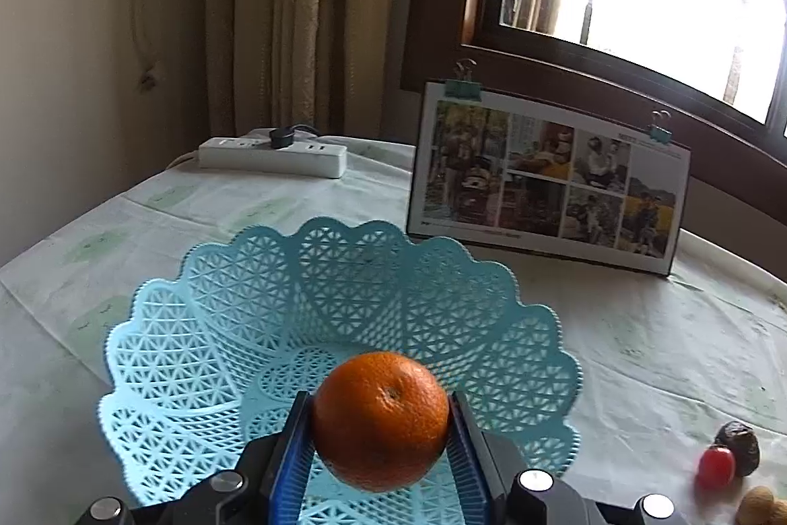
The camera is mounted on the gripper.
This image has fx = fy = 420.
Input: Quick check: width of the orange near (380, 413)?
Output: 36 mm
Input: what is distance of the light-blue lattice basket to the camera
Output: 216 mm
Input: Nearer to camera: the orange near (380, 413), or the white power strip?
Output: the orange
